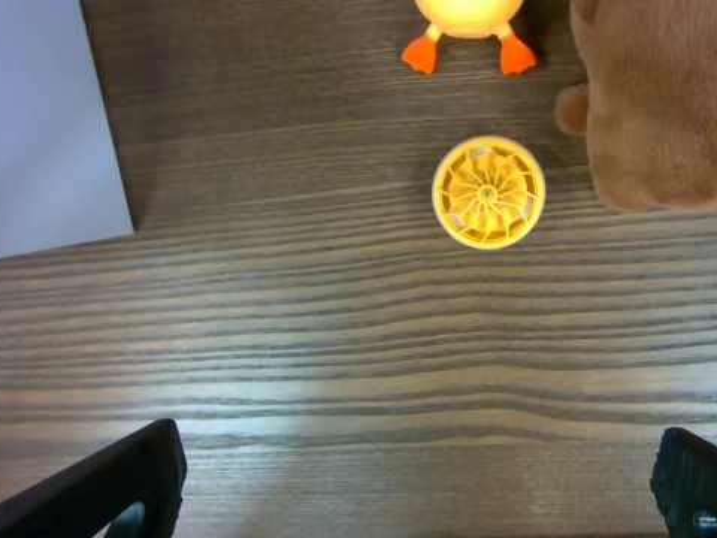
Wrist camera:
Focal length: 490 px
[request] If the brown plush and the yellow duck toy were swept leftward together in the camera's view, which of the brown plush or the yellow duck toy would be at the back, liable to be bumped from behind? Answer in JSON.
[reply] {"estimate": "the brown plush"}
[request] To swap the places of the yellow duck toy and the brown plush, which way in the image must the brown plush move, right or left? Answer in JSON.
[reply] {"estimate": "left"}
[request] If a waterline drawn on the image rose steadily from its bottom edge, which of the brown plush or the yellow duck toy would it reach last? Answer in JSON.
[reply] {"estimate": "the yellow duck toy"}
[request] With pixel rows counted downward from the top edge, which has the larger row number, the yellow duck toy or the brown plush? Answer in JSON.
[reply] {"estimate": "the brown plush"}
